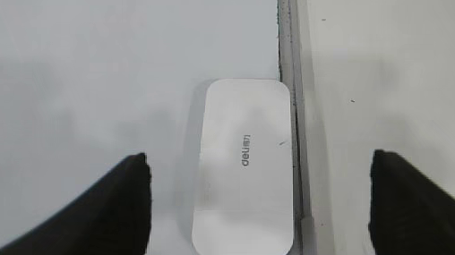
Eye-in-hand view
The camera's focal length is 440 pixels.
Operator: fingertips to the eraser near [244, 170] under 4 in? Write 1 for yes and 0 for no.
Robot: 0
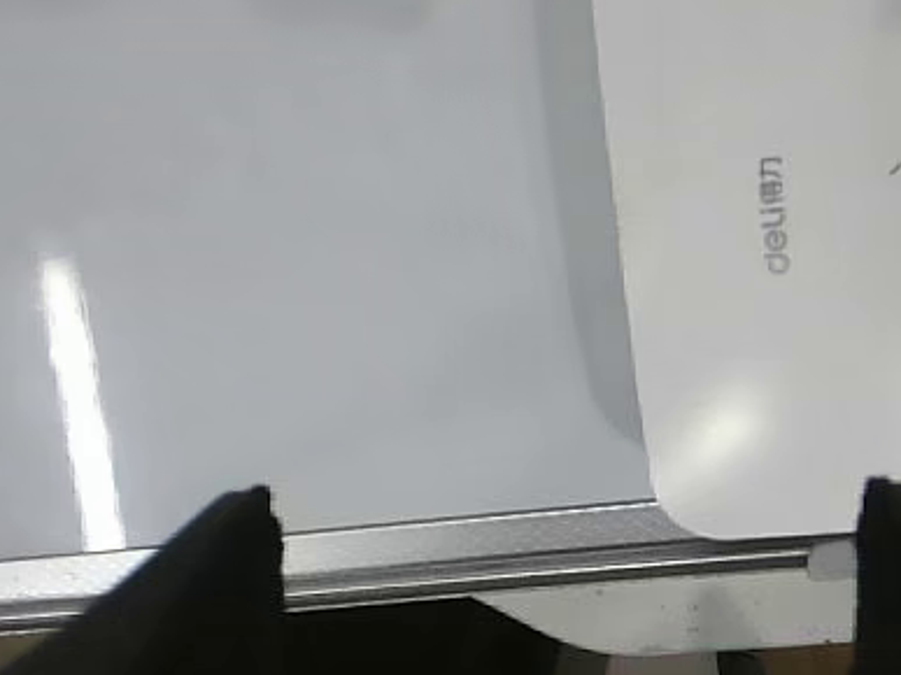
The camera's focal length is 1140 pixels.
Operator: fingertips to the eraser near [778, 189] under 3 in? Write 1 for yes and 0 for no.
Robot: 0
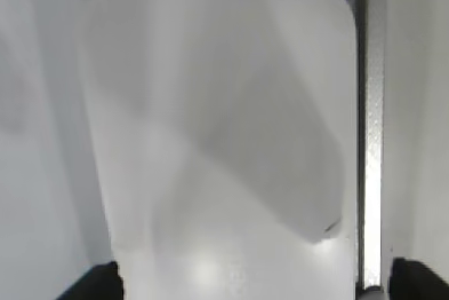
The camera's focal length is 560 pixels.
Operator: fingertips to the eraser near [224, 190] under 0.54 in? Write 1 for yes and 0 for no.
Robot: 0
